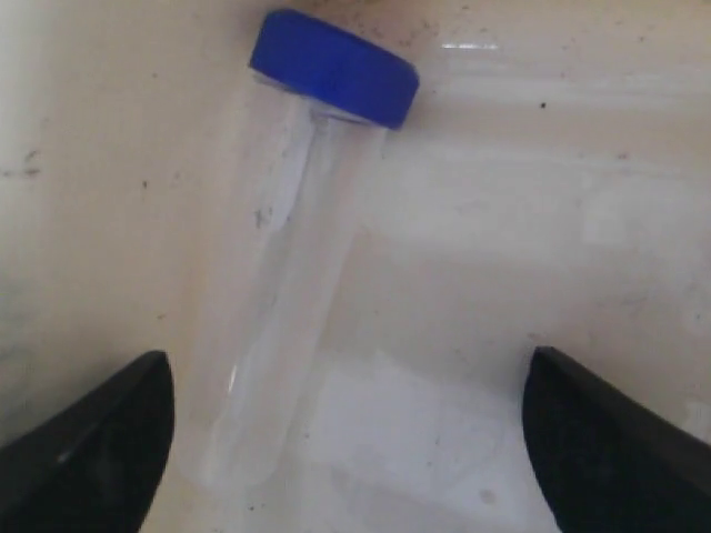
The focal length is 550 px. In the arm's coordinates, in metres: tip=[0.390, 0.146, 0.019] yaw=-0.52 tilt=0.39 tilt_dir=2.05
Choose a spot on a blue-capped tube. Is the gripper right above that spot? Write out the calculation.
Blue-capped tube: pixel (291, 300)
Where the gripper would land: (372, 363)
Gap right in the picture ≈ -0.021 m
Gap up in the picture ≈ 0.014 m
Picture right, in the arm's axes = (cos(yaw), sin(yaw)) = (cos(-0.52), sin(-0.52)) = (0.868, -0.497)
Picture up, in the arm's axes = (-sin(yaw), cos(yaw)) = (0.497, 0.868)
Move = gap right · picture right + gap up · picture up = -0.021 · (0.868, -0.497) + 0.014 · (0.497, 0.868) = (-0.011, 0.023) m
Goal = tip + move = (0.390, 0.146) + (-0.011, 0.023) = (0.379, 0.169) m
Distance to move = √((-0.011)² + 0.023²) = 0.025 m
Lined up (within 0.02 m)? 0.025 ≥ 0.02, so no
